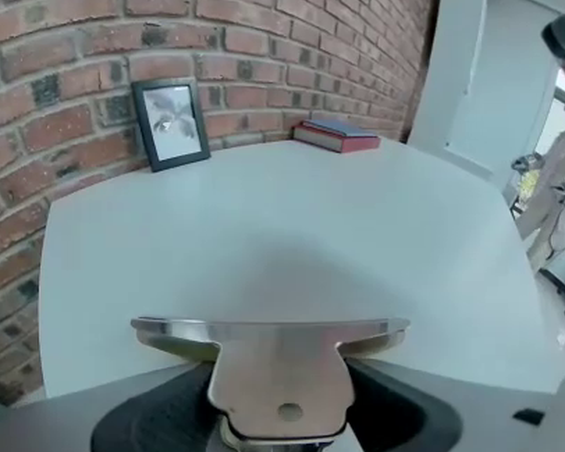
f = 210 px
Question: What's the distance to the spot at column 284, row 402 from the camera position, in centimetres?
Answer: ~5.6cm

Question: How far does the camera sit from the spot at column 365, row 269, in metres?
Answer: ~0.181m

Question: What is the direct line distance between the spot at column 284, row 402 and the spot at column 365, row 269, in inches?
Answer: ~5.8in

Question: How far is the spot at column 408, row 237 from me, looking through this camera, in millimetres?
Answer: ~236mm

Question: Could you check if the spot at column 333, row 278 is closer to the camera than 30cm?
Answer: yes

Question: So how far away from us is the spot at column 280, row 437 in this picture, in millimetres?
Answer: ~45mm

